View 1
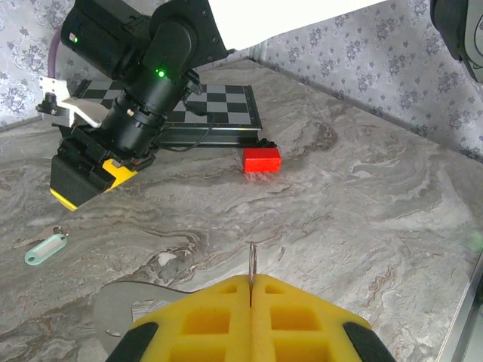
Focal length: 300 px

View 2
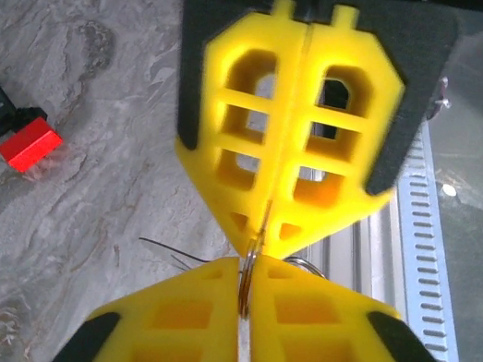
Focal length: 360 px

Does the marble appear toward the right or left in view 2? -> Left.
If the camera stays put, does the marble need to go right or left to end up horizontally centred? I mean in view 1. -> Left.
